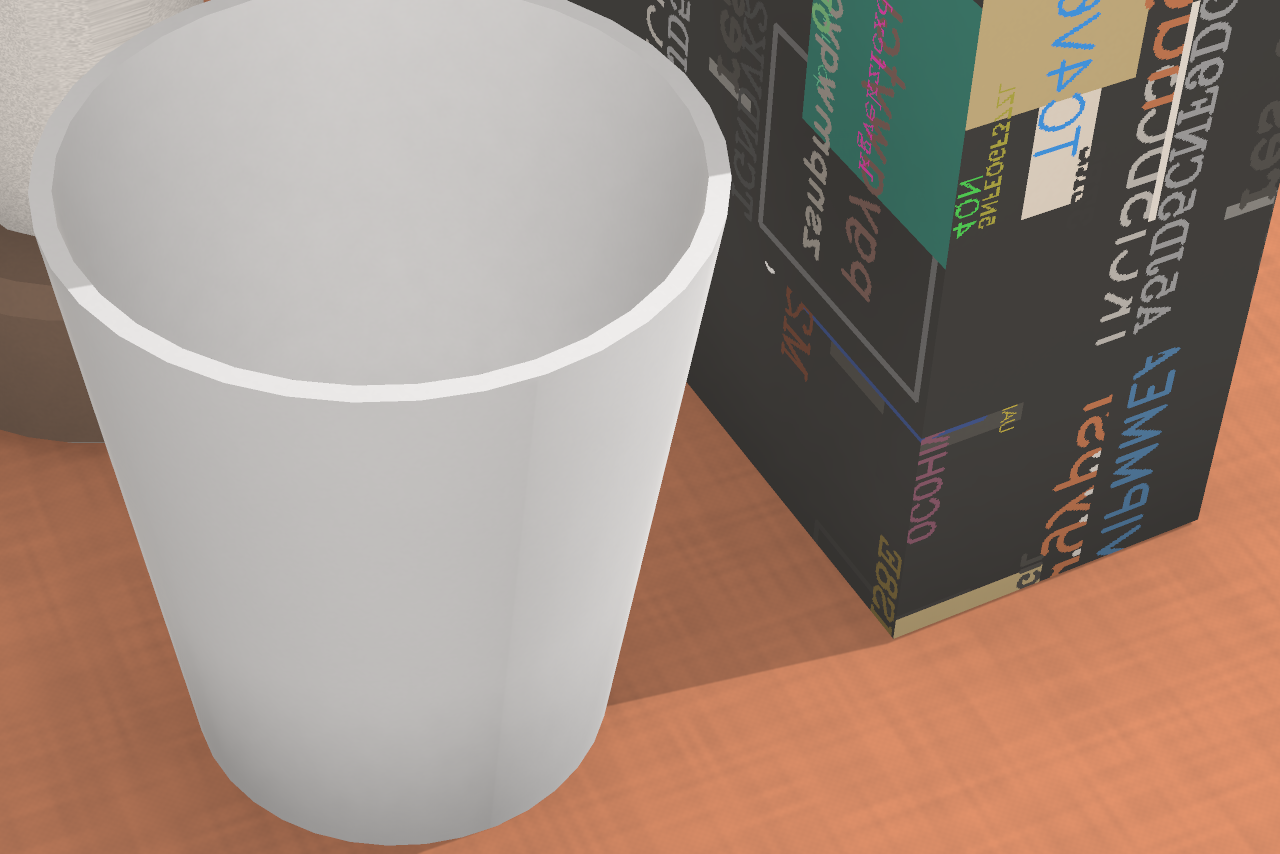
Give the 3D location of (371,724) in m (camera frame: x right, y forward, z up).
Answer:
(-0.037, 0.380, -0.041)

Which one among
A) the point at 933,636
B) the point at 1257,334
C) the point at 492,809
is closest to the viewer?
the point at 492,809

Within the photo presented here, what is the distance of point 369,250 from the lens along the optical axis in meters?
0.42

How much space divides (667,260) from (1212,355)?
3.93 inches

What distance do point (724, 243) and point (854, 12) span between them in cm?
7.1

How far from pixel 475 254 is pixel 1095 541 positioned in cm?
11.4

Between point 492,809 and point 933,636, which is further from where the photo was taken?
point 933,636

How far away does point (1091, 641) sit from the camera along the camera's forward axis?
1.444 ft

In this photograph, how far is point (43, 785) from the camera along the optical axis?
0.41 meters

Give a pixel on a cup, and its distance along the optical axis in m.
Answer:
[387,245], 0.415 m

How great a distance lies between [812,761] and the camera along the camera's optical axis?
16.53 inches

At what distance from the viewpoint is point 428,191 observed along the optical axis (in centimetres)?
41.0

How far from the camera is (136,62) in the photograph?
376 mm

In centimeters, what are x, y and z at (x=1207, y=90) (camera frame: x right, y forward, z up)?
(8.1, 38.9, 4.8)

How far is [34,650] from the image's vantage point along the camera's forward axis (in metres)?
0.43

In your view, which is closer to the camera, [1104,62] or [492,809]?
[1104,62]

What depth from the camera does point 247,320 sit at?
412mm

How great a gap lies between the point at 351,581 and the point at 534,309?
75 millimetres
